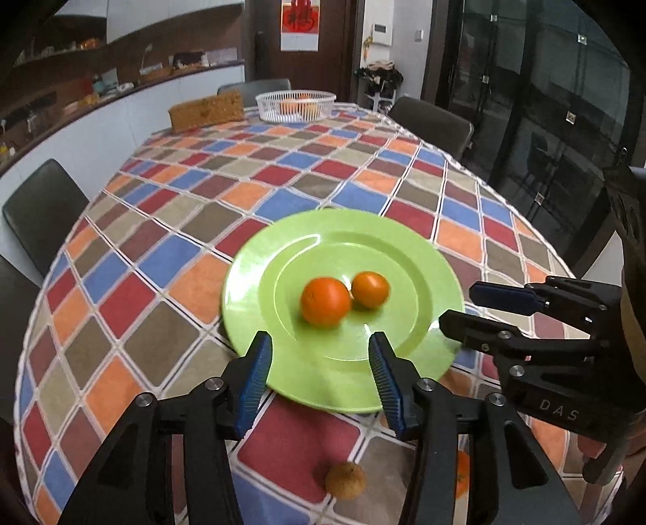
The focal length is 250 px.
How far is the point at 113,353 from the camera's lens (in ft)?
0.557

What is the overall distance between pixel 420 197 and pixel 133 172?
639 mm

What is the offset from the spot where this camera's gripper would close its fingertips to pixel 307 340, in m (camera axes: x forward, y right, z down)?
(0.062, -0.010, 0.018)

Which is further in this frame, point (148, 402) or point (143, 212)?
point (143, 212)

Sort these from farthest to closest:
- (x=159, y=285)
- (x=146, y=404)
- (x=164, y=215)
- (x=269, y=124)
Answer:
(x=269, y=124)
(x=164, y=215)
(x=159, y=285)
(x=146, y=404)

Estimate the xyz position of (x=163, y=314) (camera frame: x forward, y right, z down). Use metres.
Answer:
(0.204, -0.152, 0.039)

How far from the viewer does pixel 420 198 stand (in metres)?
0.361

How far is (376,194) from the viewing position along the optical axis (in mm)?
356

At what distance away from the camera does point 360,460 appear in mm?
135

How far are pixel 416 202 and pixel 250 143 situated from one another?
1.297 ft

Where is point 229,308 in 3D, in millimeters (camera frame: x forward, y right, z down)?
(191, -74, 28)

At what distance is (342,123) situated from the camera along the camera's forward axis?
646mm

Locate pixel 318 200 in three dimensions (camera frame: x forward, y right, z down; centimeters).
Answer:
(33.7, -0.2, -10.4)

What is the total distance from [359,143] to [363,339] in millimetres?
487

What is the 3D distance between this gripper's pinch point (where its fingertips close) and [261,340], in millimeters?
34

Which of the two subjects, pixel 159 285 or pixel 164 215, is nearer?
pixel 159 285

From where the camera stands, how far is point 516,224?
346mm

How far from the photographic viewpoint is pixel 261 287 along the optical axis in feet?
0.712

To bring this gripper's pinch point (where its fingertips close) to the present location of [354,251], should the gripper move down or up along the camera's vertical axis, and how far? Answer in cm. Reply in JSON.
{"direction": "up", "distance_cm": 5.9}

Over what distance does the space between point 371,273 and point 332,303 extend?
47mm

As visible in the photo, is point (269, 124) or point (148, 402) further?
point (269, 124)

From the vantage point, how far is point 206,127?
65.1 cm

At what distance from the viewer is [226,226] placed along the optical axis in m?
0.293

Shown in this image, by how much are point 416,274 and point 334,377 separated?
0.444 ft

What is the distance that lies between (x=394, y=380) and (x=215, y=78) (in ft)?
6.320

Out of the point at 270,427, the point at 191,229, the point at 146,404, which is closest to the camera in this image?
the point at 146,404

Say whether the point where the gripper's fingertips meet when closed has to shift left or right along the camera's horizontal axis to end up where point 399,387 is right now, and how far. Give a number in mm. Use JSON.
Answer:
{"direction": "right", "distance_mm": 28}
